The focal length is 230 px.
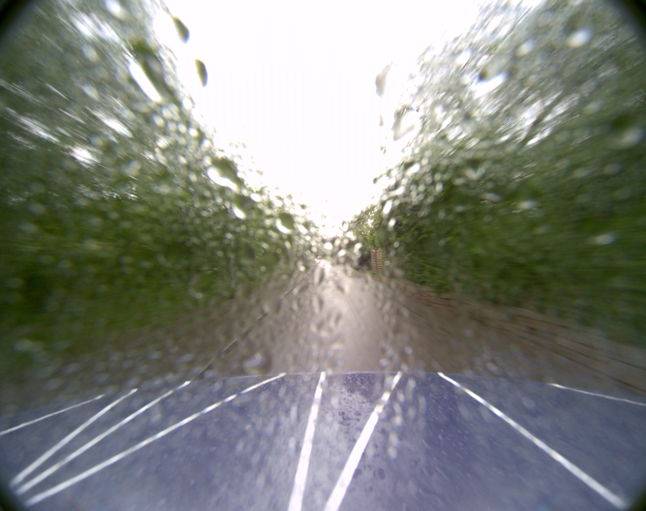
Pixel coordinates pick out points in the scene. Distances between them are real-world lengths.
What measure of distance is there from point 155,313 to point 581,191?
25.1ft

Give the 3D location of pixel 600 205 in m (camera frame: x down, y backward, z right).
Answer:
(-0.63, -2.69, 3.28)

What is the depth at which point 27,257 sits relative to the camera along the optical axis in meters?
3.91

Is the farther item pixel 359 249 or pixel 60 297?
pixel 359 249

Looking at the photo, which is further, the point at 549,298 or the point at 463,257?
the point at 463,257

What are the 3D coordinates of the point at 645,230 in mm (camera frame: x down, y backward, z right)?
(-291, -2383, 3371)

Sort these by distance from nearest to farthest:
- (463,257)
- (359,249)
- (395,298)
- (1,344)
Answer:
1. (1,344)
2. (463,257)
3. (395,298)
4. (359,249)

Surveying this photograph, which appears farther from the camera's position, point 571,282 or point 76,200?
point 76,200

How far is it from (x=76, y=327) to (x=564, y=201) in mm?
7472

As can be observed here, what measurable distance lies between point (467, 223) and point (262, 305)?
638 centimetres

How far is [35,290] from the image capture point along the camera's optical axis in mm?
3732

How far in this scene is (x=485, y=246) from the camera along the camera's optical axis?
15.0 feet

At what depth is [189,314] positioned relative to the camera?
5.72 m

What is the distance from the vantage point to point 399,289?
395 inches

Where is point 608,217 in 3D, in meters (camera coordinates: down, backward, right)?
(-0.55, -3.05, 3.81)

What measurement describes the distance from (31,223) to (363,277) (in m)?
15.8

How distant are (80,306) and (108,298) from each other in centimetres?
56

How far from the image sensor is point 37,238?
3948 mm

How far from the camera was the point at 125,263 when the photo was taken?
548cm

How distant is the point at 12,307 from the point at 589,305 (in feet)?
25.8

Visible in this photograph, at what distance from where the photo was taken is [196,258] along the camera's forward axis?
7.54 metres

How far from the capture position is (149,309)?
5.16 meters

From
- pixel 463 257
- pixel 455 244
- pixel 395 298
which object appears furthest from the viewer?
pixel 395 298
